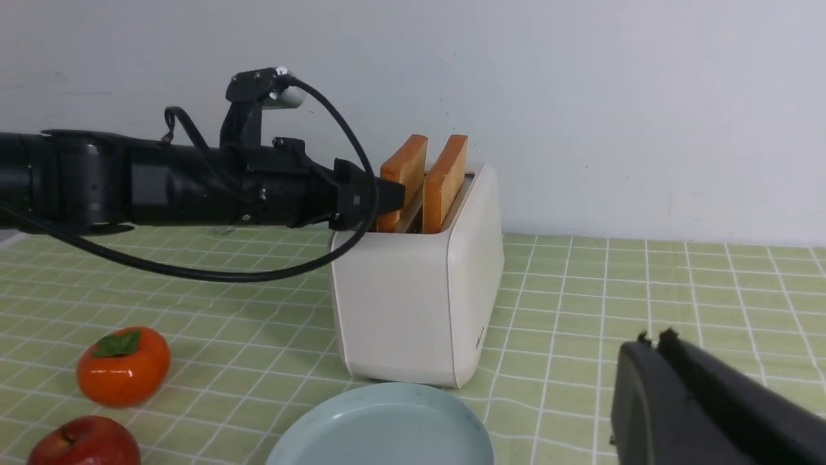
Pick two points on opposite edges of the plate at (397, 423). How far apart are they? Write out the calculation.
True span ≈ 16.6 cm
Edge pixels: (293, 423), (482, 423)
Span in pixels = 482 - 293 = 189 px
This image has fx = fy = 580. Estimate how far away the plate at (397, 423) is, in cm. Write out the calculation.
Distance = focal length × true span / span in pixels = 580 × 16.6 / 189 = 50.9 cm
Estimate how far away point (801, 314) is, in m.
0.614
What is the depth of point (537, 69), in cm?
72.6
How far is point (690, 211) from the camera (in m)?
0.760
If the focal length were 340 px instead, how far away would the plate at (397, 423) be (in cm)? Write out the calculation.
Distance = focal length × true span / span in pixels = 340 × 16.6 / 189 = 29.9 cm
